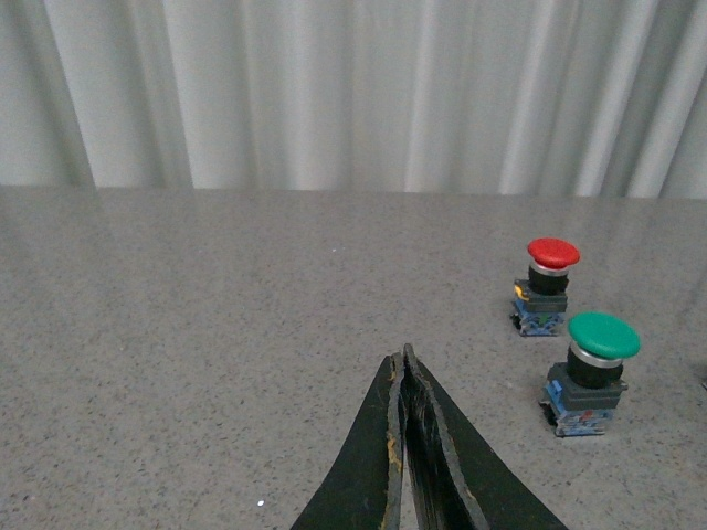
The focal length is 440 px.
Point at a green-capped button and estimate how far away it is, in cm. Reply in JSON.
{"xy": [600, 334], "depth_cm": 25.1}
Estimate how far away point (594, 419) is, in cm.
27.0
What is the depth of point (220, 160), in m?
0.649
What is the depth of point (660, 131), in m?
0.606
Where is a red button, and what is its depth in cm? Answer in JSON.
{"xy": [550, 253], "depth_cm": 33.3}
